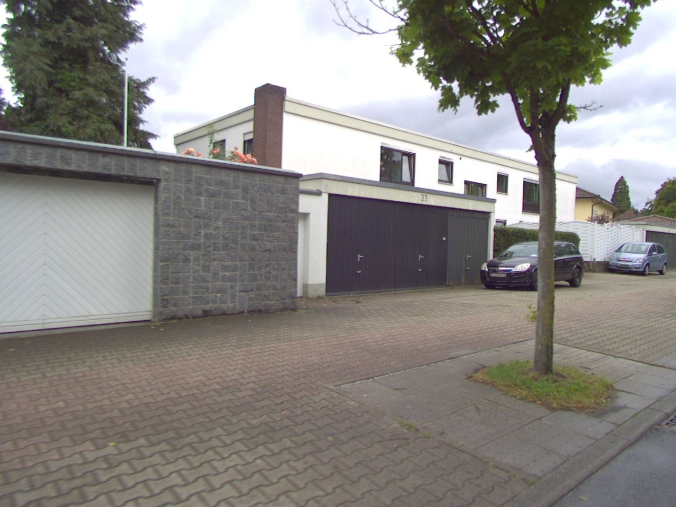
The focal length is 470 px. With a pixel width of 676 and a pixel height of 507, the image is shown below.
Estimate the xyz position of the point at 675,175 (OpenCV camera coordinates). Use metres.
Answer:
(35.41, -7.92, 49.68)

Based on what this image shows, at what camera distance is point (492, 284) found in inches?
587

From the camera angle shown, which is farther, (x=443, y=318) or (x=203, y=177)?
(x=443, y=318)

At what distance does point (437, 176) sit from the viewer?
80.1 feet

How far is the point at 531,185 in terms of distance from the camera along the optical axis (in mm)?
30709

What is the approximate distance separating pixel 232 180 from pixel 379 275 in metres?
6.54

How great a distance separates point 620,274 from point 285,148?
16008 mm

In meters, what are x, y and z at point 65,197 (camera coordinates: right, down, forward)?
(-3.63, -0.71, 6.26)

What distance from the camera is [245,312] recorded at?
7.76 metres

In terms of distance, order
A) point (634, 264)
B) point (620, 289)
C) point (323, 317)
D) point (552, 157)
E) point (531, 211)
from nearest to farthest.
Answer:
1. point (552, 157)
2. point (323, 317)
3. point (620, 289)
4. point (634, 264)
5. point (531, 211)

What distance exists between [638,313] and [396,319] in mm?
5831

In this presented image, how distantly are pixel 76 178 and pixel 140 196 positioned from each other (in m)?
0.86

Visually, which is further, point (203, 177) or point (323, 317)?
point (323, 317)

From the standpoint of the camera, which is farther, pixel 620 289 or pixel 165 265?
pixel 620 289

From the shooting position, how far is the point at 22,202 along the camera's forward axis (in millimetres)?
5974

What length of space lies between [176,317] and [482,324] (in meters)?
4.87

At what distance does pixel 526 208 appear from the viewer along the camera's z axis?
102 feet

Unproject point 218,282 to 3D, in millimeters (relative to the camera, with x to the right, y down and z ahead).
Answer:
(-1874, 441, 7426)

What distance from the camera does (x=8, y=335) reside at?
231 inches

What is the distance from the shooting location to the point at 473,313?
8.88 metres

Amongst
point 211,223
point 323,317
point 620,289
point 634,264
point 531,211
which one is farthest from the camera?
point 531,211

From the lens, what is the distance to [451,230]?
1537 centimetres

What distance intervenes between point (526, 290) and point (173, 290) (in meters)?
9.93
